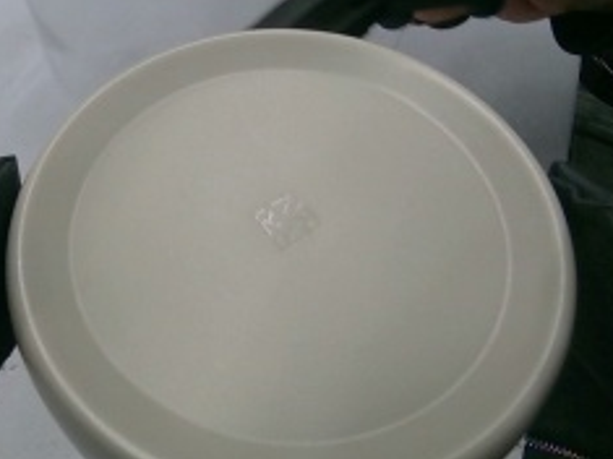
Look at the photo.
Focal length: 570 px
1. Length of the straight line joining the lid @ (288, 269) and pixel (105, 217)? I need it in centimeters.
2.7 cm
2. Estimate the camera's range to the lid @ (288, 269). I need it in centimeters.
7.8 cm
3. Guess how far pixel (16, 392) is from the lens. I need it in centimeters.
20.3 cm
